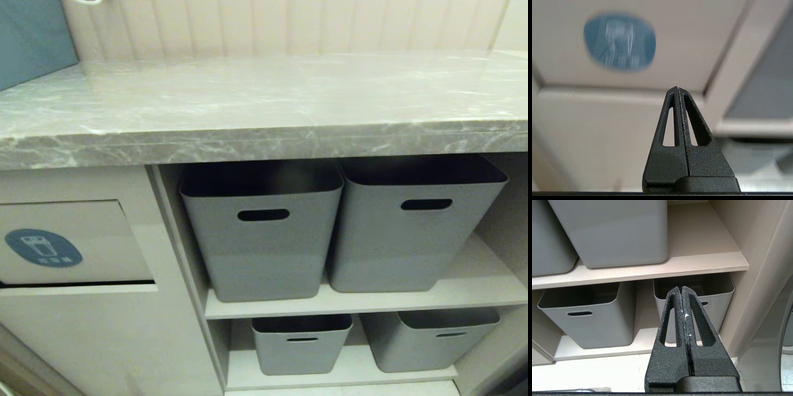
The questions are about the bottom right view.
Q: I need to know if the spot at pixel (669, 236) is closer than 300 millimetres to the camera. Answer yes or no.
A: no
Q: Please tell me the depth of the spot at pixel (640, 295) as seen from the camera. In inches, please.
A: approximately 37.8 inches
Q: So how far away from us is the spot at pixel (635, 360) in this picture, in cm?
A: approximately 76.1 centimetres
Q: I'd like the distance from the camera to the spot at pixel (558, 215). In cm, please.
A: approximately 36.5 centimetres
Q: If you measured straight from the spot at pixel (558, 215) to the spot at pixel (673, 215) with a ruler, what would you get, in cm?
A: approximately 42.9 centimetres
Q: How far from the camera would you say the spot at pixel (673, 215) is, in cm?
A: approximately 67.6 centimetres
